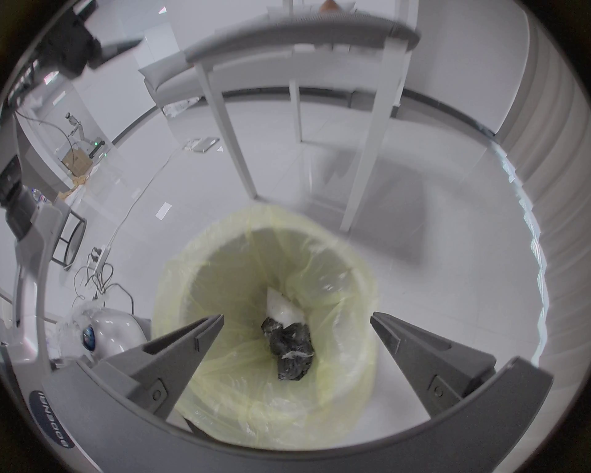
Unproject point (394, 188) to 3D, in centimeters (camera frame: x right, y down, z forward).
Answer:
(35.8, -17.6, 51.0)

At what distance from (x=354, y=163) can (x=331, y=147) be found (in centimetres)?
14.5

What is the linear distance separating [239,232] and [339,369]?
195 mm

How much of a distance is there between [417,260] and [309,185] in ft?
1.37

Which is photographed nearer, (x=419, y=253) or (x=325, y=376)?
(x=325, y=376)

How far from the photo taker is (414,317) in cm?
32.4

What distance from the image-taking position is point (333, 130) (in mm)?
711

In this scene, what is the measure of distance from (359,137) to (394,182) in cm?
31.8

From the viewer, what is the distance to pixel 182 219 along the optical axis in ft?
1.76

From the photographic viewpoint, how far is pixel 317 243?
0.18 meters

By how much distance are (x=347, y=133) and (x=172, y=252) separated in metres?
0.93

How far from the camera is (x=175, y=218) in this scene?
54.7 cm

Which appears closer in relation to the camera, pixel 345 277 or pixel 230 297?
pixel 345 277

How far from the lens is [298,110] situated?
559 millimetres

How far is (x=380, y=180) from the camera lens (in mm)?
530

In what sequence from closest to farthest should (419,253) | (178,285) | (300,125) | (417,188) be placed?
(178,285), (419,253), (417,188), (300,125)

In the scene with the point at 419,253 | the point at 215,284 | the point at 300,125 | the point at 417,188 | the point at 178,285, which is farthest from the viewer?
the point at 300,125

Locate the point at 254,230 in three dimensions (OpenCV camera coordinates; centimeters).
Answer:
(-5.2, -0.8, 19.7)

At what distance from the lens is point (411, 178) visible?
0.53 meters

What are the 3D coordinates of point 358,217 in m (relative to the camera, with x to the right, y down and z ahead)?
(0.192, -0.060, 0.469)

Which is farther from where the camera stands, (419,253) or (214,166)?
(214,166)

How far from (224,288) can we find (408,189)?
0.65 meters

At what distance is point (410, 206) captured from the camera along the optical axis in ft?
1.54
